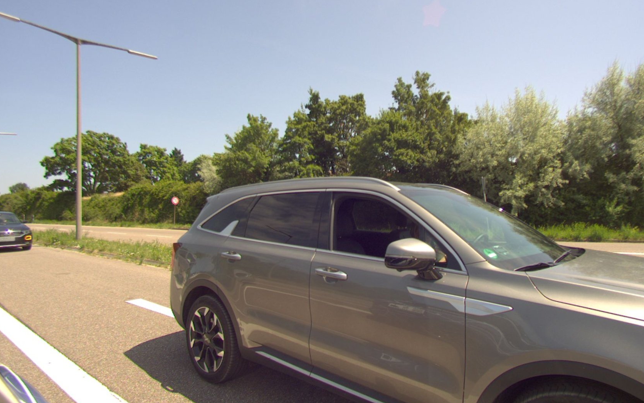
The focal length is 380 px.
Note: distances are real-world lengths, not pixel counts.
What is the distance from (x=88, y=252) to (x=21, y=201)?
73824mm

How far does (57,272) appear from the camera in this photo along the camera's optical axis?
981cm

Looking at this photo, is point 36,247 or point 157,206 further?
point 157,206

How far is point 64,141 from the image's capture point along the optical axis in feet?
185

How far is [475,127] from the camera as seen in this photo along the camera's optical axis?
74.6 feet

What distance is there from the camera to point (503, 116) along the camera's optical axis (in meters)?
20.4

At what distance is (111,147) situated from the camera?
193 ft

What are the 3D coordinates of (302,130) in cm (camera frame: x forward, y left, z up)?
(2940, 145, 522)

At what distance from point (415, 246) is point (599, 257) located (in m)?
1.25

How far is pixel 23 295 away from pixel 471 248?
7.84 metres

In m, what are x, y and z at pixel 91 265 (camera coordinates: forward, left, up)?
(11.01, 6.46, -1.75)

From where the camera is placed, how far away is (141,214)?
140ft

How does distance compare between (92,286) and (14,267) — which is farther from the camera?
(14,267)

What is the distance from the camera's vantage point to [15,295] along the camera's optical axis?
23.2 ft

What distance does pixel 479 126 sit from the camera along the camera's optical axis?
68.6ft

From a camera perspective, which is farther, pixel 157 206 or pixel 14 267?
pixel 157 206

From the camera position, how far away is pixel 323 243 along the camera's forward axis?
4.14 metres

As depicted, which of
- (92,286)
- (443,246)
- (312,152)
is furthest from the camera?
(312,152)

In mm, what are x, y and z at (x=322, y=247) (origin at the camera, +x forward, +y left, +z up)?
(3928, -7, -453)

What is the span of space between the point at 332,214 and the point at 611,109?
81.7ft

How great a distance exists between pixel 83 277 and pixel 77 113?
11.1 meters

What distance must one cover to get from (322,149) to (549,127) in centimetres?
1556

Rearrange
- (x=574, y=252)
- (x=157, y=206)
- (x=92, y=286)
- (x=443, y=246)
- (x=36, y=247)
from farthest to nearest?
1. (x=157, y=206)
2. (x=36, y=247)
3. (x=92, y=286)
4. (x=443, y=246)
5. (x=574, y=252)
